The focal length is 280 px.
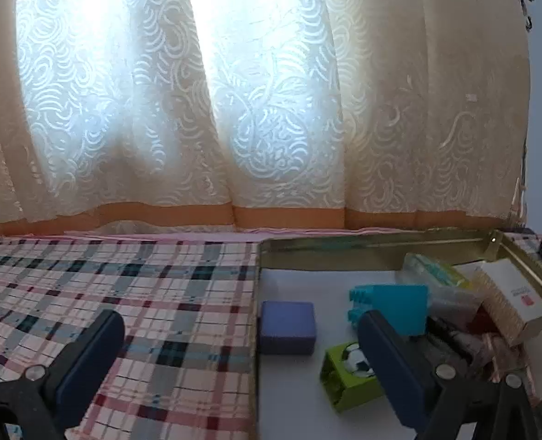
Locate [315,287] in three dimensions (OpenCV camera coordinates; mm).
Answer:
(41, 60, 244)

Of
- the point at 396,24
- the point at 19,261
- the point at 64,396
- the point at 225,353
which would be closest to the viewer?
the point at 64,396

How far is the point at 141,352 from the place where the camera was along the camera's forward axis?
0.610 feet

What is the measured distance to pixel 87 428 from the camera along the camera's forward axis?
0.116 meters

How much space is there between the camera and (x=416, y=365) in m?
0.069

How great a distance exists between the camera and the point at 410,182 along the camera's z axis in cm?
33.3

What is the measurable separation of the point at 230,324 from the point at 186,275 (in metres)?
0.086

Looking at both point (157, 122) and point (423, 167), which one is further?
point (423, 167)

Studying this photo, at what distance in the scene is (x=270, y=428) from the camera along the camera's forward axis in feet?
0.439

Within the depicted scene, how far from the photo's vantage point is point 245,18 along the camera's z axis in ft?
0.787

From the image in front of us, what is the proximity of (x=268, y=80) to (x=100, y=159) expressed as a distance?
256 millimetres

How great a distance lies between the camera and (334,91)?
0.279 metres

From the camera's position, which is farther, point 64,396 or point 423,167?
point 423,167

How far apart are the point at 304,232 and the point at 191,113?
0.653ft

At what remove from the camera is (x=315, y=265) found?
0.840 feet

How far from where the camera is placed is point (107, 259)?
30.2cm

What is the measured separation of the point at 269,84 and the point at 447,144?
0.234 meters

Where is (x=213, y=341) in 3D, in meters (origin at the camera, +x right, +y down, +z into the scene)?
(-0.043, 0.095, 0.203)

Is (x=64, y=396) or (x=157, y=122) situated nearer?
(x=64, y=396)

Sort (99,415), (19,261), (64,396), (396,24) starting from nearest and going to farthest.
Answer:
1. (64,396)
2. (99,415)
3. (396,24)
4. (19,261)

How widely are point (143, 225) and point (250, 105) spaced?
227 millimetres

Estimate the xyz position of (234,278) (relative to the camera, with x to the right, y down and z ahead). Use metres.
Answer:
(-0.036, 0.058, 0.277)

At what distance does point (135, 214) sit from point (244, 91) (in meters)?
0.233
